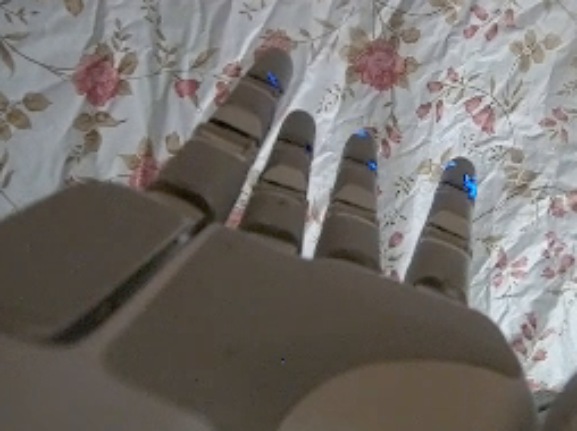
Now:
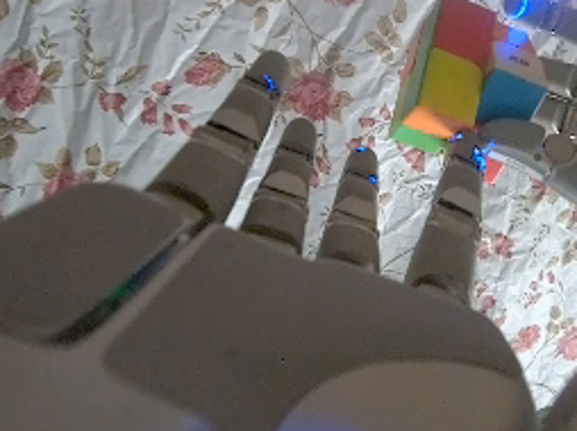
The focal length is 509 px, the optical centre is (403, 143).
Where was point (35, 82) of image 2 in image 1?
[113, 75]
